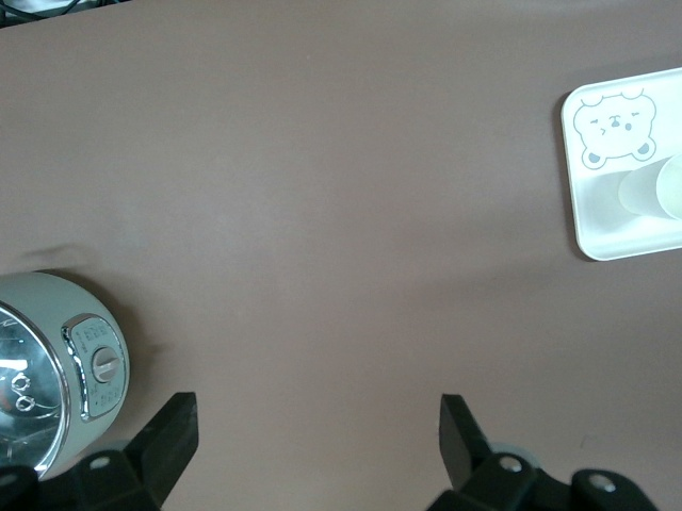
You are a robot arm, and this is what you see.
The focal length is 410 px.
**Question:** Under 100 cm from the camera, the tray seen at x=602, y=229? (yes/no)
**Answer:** Yes

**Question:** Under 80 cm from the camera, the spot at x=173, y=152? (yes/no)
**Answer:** Yes

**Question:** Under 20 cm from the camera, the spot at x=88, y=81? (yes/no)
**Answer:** No

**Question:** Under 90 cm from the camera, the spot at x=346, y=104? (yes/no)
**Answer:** Yes

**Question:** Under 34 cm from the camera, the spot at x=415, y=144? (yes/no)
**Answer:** No

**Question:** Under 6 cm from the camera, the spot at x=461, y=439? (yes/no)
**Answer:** No

